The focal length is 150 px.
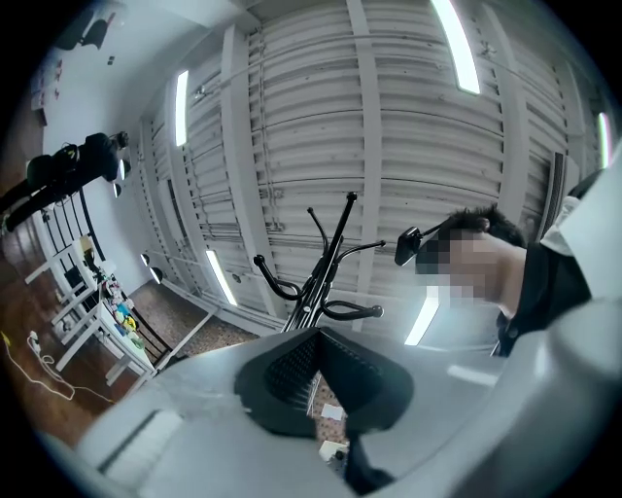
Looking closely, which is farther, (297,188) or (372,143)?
(297,188)

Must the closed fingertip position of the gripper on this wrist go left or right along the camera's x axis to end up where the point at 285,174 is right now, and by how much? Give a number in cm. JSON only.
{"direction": "left", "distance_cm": 43.8}

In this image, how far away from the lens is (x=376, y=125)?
3.295 ft

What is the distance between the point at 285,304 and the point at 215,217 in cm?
230.6

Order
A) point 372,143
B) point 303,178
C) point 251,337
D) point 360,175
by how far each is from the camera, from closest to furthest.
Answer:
point 372,143
point 360,175
point 303,178
point 251,337

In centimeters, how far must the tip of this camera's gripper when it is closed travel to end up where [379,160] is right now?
149.3

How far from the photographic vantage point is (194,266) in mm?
3297

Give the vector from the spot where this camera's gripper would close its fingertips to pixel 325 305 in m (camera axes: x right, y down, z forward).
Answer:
(0.005, 0.046, 0.161)

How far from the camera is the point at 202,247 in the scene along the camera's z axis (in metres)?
2.880

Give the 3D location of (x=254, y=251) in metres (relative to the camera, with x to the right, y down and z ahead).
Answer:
(-0.952, -0.035, 2.071)

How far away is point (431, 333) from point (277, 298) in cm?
297.1

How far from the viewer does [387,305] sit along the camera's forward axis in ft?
7.264

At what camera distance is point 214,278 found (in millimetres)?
3123

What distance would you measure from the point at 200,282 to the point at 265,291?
9.137 feet

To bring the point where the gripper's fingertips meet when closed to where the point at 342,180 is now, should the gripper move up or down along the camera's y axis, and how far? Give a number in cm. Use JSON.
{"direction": "up", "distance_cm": 91.0}

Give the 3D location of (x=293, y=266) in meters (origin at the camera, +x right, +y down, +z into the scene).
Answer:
(-0.425, 0.208, 2.441)

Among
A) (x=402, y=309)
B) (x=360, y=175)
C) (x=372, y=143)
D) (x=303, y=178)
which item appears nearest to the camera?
(x=372, y=143)

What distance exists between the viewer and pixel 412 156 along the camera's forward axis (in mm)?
1222

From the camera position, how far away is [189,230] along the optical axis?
255.2 centimetres

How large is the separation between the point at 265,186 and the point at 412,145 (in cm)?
189.0

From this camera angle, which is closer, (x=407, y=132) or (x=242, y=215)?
(x=407, y=132)

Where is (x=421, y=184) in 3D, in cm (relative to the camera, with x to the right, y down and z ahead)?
(112.8, -76.3, 132.2)

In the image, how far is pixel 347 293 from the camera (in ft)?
6.103

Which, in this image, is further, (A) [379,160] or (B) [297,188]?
(B) [297,188]

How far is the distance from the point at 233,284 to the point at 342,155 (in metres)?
3.417

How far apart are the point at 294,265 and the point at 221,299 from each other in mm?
2588

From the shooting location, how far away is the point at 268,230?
2246mm
